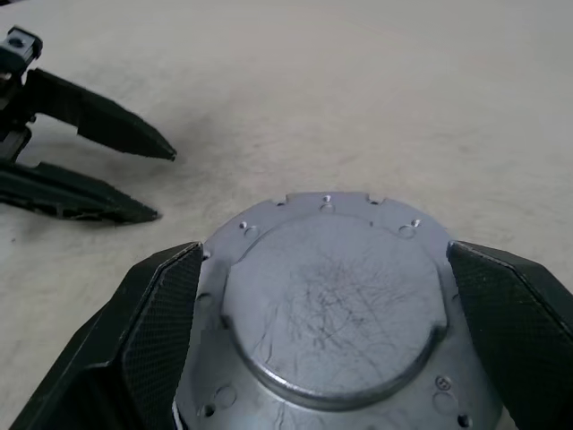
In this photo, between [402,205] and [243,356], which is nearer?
[243,356]

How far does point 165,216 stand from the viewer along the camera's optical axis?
0.149 meters

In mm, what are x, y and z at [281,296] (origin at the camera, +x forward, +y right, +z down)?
(98, 0, 22)

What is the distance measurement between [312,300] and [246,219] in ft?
0.131

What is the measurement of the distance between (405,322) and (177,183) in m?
0.116

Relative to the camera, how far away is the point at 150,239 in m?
0.140

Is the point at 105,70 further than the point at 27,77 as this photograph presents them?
Yes

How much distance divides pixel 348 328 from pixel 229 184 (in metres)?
0.091

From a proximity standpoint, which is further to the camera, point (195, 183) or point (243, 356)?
point (195, 183)

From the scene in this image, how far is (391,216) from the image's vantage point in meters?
0.118

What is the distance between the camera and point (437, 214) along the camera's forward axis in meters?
0.136

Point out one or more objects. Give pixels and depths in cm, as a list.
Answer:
- motor housing (331, 305): 9.5 cm

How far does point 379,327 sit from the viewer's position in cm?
9.0

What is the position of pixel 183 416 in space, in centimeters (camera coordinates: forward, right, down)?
(8.0, -2.3, 4.5)

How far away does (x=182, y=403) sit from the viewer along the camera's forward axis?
0.082 metres

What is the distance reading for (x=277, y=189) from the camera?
155 millimetres

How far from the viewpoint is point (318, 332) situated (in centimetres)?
9.0

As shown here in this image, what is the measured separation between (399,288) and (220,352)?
5.1 centimetres
